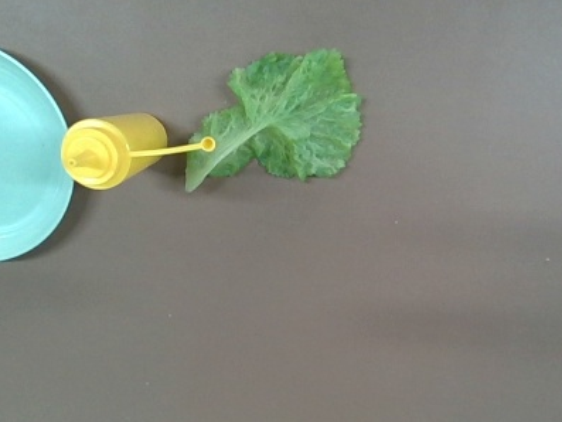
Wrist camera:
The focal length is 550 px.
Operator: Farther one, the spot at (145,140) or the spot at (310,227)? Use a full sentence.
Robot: Seen from the camera, of the spot at (145,140) and the spot at (310,227) the further one is the spot at (310,227).
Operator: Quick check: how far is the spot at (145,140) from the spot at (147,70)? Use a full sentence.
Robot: The spot at (145,140) and the spot at (147,70) are 4.0 inches apart.
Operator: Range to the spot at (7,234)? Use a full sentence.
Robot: The estimated depth of the spot at (7,234) from the camera is 20.7 inches.
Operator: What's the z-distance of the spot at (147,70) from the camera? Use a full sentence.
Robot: The range from the camera to the spot at (147,70) is 19.8 inches.
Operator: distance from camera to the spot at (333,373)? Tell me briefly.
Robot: The depth of the spot at (333,373) is 22.0 inches.
